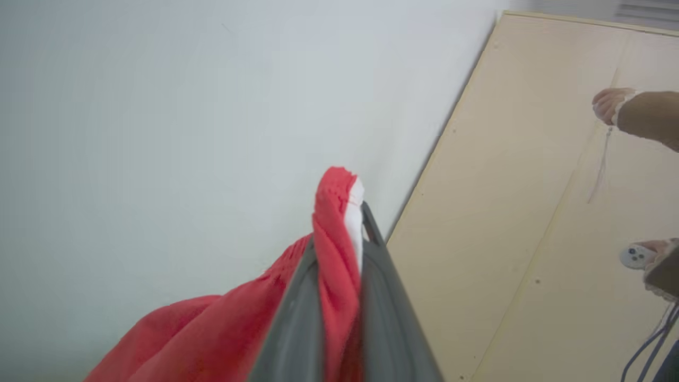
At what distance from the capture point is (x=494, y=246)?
70.8cm

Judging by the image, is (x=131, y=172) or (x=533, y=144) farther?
(x=533, y=144)

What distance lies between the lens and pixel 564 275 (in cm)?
61.4

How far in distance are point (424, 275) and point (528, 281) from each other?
0.262m

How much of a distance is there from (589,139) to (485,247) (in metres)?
0.400

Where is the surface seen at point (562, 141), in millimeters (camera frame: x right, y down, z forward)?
(617, -173, 699)

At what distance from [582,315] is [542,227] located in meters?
0.221

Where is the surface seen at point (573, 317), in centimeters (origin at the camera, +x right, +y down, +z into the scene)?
(54.3, 26.7, 57.9)

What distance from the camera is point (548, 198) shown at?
679 mm

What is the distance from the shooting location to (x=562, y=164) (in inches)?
27.02

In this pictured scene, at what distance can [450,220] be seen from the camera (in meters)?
0.785

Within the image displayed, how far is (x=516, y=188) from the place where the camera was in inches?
28.47

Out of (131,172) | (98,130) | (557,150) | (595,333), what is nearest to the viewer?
(98,130)

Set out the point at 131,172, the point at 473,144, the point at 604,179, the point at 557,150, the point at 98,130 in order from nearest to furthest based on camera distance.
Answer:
1. the point at 98,130
2. the point at 131,172
3. the point at 604,179
4. the point at 557,150
5. the point at 473,144

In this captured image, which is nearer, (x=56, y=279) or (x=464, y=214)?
(x=56, y=279)

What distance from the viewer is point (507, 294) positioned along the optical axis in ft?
2.156

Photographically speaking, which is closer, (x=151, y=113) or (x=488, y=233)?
(x=151, y=113)

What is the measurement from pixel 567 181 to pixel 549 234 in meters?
0.154

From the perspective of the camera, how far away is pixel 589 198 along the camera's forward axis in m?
0.633

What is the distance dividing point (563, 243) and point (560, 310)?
0.164 meters

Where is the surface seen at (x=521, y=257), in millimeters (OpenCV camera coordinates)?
(477, 143, 671)

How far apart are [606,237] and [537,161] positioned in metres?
0.251

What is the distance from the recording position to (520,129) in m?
0.758
